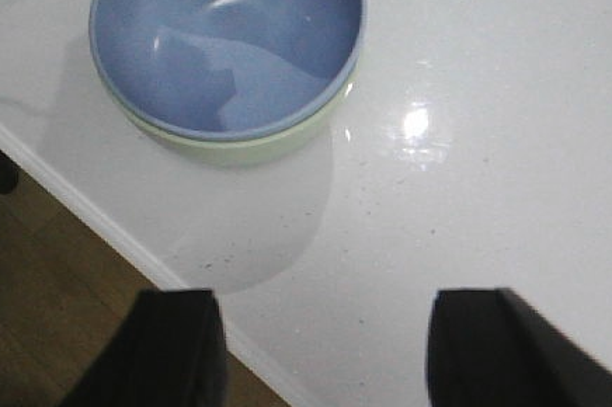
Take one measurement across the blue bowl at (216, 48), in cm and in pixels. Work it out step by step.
Real size: about 13.1 cm
Opposite edges: (90, 28), (362, 16)
Apparent size = sqrt((362 - 90)^2 + (28 - 16)^2) = 272 px
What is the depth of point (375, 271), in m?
0.35
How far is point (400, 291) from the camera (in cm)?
34.4
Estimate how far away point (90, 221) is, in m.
0.36
